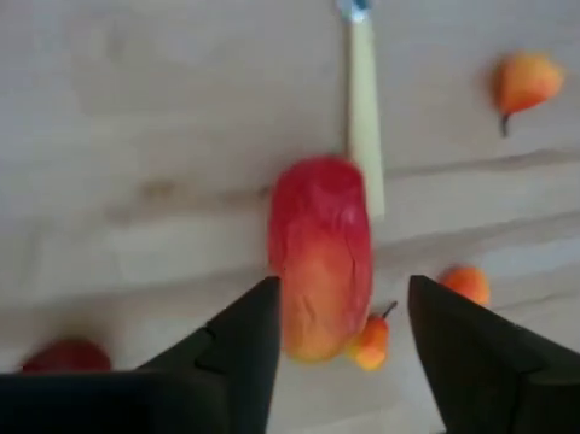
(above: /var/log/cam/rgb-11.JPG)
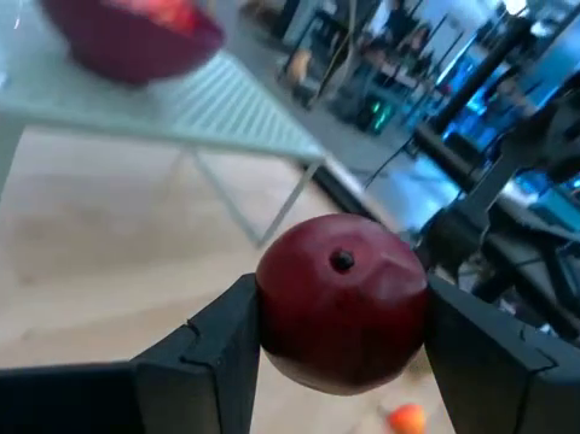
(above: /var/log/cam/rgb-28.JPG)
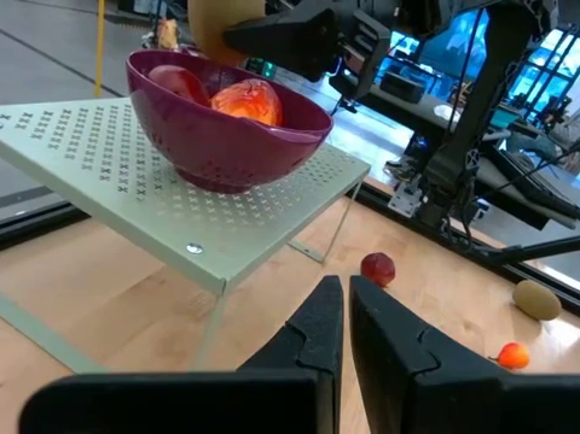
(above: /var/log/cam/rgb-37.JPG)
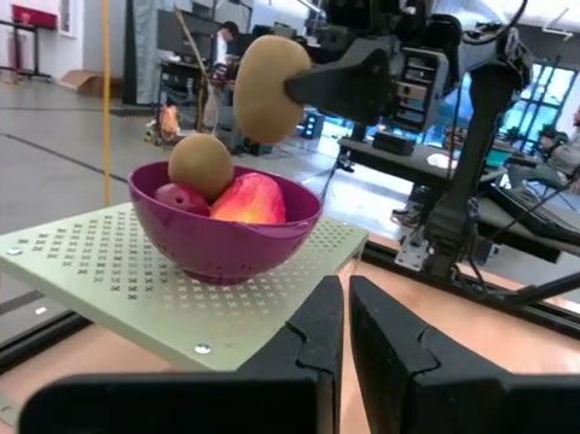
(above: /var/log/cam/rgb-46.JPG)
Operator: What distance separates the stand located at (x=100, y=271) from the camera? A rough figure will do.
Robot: 29 centimetres.
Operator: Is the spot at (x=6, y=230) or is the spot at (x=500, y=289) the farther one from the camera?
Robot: The spot at (x=6, y=230).
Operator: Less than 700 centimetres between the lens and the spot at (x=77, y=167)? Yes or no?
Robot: Yes.
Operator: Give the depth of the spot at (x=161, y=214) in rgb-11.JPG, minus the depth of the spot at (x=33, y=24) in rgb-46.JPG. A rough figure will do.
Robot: -568 centimetres.
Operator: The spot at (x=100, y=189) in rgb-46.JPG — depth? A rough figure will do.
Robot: 306 centimetres.
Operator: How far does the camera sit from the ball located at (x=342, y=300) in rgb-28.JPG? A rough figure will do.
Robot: 9 centimetres.
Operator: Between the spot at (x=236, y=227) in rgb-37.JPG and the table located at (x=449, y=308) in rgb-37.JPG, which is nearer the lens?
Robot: The spot at (x=236, y=227) in rgb-37.JPG.
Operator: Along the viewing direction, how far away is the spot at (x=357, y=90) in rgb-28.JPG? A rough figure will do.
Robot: 516 centimetres.
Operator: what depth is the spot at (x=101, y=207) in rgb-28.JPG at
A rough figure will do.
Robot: 42 centimetres.
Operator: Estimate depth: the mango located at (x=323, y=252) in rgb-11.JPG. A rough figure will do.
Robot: 19 centimetres.
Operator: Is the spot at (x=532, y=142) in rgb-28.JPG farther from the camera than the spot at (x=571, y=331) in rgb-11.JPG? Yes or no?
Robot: Yes.
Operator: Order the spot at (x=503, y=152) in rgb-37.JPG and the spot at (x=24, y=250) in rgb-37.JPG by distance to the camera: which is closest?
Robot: The spot at (x=24, y=250) in rgb-37.JPG.
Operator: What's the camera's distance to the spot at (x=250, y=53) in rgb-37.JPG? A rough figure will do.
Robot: 29 centimetres.
